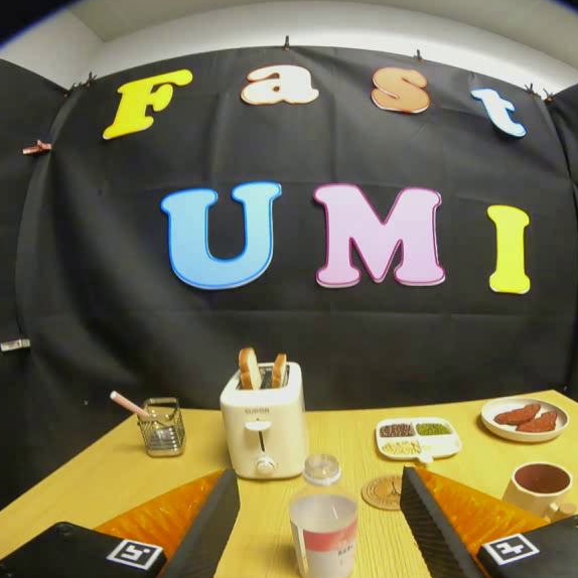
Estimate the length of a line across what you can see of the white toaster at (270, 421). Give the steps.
True size ≈ 12.0 cm
Edge pixels: (224, 426), (305, 418)
Apparent size = √((305 − 224)² + (426 − 418)²) = 81 px
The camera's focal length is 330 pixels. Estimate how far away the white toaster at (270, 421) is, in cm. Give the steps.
Depth = focal length × true size / apparent size = 330 × 12.0 / 81 = 48.9 cm
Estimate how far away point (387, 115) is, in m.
0.785
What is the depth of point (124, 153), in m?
0.706
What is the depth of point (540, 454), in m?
0.481
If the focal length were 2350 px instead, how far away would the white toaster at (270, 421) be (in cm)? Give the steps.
Depth = focal length × true size / apparent size = 2350 × 12.0 / 81 = 348.1 cm
